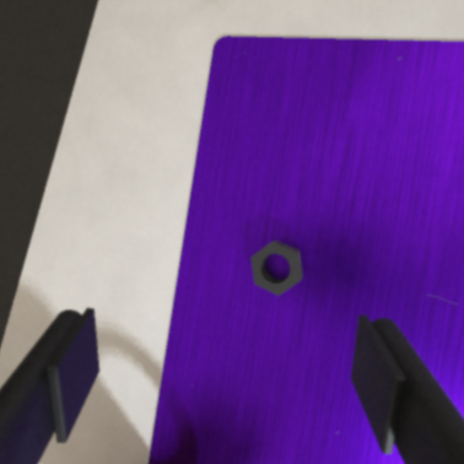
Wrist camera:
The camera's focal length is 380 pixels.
From the jaws, how far left or right is the point at 156,449? Answer in centimeters. Return JSON. Use signs: + is right. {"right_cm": -4.5}
Determine the left-right offset of the nut at 266,278 from the fingertips. Answer in centimeters. Return JSON. Count right as positive. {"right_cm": 2.2}
is the point at 59,147 left of the jaws
Return JSON. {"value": true}
What's the camera depth reading for the nut at 266,278? Answer in centimeters. Return JSON. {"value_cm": 21.4}
The point at 458,139 — how far ahead of the fingertips along the approach axis? Answer in centimeters. Return JSON. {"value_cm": 11.7}
What vertical correction in the tool frame aligns the tool tip with the point at 59,147? Answer in centimeters. Return JSON. Use signs: + is down. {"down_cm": -2.4}
How much more must the gripper move forward for its fingers to be level with the point at 156,449? Answer in centimeters. Return JSON. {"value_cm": 10.5}
Distance and direction, both horizontal and vertical, from the gripper's aim to the point at 458,139? Answer in centimeters. Return JSON. Count right and down as positive. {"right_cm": 11.8, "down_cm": -3.9}
